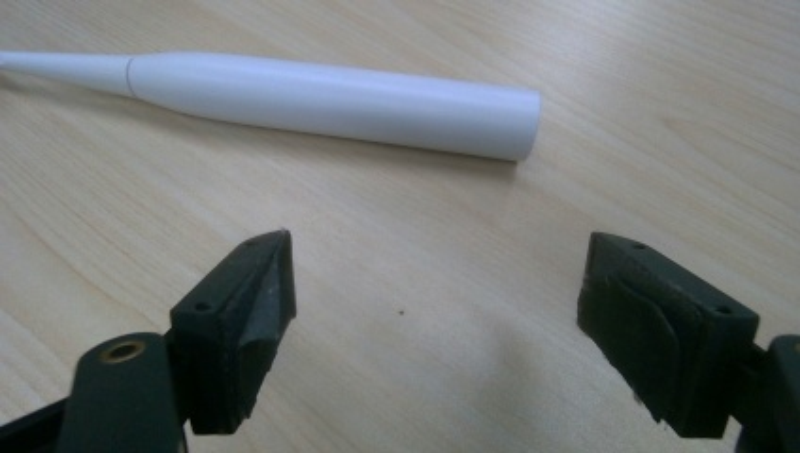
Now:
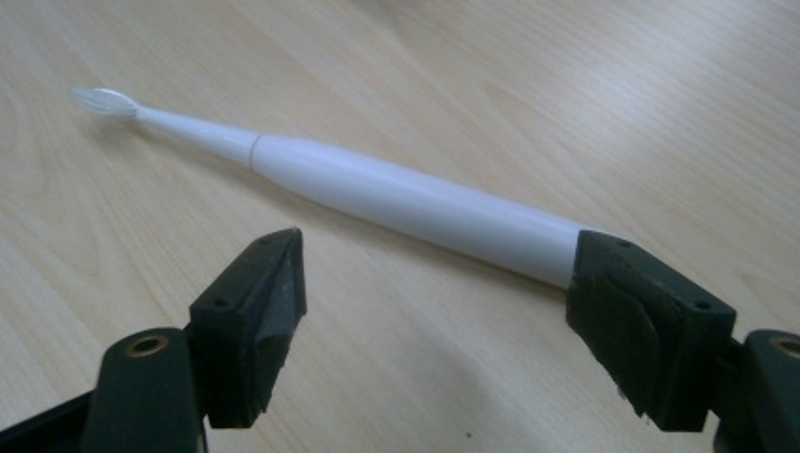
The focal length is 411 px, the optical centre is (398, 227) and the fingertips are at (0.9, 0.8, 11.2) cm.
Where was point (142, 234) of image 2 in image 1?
[23, 183]
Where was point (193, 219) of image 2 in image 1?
[80, 160]
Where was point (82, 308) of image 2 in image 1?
out of view
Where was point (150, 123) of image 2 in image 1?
[8, 68]
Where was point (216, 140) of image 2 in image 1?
[84, 72]
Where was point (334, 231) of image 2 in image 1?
[238, 146]
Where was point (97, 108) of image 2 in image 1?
out of view
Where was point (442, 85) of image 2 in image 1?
out of view
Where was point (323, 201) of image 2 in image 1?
[220, 116]
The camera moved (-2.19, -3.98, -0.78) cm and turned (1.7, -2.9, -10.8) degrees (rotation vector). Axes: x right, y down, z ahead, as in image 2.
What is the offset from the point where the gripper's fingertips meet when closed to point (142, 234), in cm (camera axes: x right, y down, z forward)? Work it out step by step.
Match in image 1: (23, 183)
Lens distortion: small
Without the rotation = (23, 183) rotated by (-1.7, 2.9, 10.8) degrees = (74, 133)
Shift in y = 133 - 234 = -101 px
Pixels from centre = 133 - 227 = -94 px
Depth = (focal length * move down - pixels from centre * move ahead) / shift = (411 * (-3.98) - (-94) * (-0.78)) / (-101) = (-1635.78 - 73.32) / (-101) = -1709.1 / (-101) = 16.9 cm
Right of the camera = (x - centre x) * depth / focal length = (142 - 398) * 16.9 / 411 = -10.5 cm
Down from the camera = (y - centre y) * depth / focal length = (234 - 227) * 16.9 / 411 = 0.3 cm
Offset = (right, down, depth) - fingertips = (-10.5, 0.3, 16.9) - (0.9, 0.8, 11.2) = (-11.4, -0.5, 5.7) cm
If I closed now, would that point be between the fingertips? no
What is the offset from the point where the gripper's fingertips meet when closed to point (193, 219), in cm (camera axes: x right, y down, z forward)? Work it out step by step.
Match in image 1: (80, 160)
Lens distortion: small
Without the rotation = (80, 160) rotated by (-1.7, 2.9, 10.8) degrees = (130, 121)
Shift in y = 121 - 219 = -98 px
Pixels from centre = 121 - 227 = -106 px
Depth = (focal length * move down - pixels from centre * move ahead) / shift = (411 * (-3.98) - (-106) * (-0.78)) / (-98) = (-1635.78 - 82.68) / (-98) = -1718.46 / (-98) = 17.5 cm
Right of the camera = (x - centre x) * depth / focal length = (193 - 398) * 17.5 / 411 = -8.7 cm
Down from the camera = (y - centre y) * depth / focal length = (219 - 227) * 17.5 / 411 = -0.3 cm
Offset = (right, down, depth) - fingertips = (-8.7, -0.3, 17.5) - (0.9, 0.8, 11.2) = (-9.6, -1.1, 6.3) cm
If I closed now, would that point be between the fingertips? no
